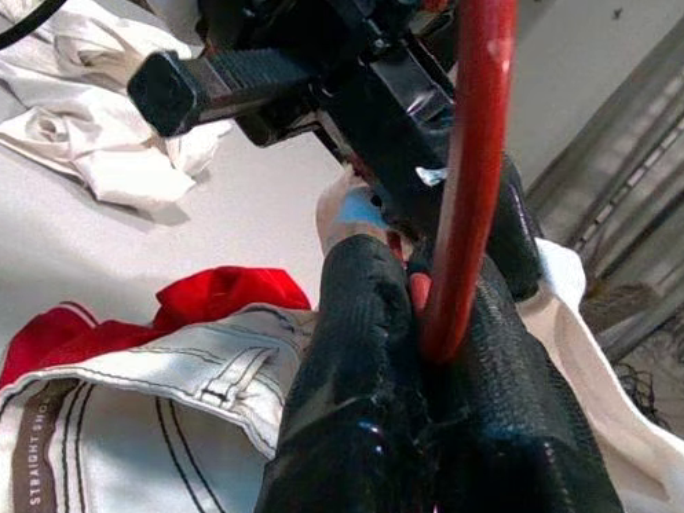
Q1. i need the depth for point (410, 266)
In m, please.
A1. 0.086 metres

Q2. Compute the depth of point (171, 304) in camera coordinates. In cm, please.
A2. 36.5 centimetres

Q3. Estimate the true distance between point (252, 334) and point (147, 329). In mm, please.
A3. 119 millimetres

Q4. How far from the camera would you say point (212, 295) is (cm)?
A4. 38.5 centimetres

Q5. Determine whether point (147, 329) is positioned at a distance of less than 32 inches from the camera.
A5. Yes

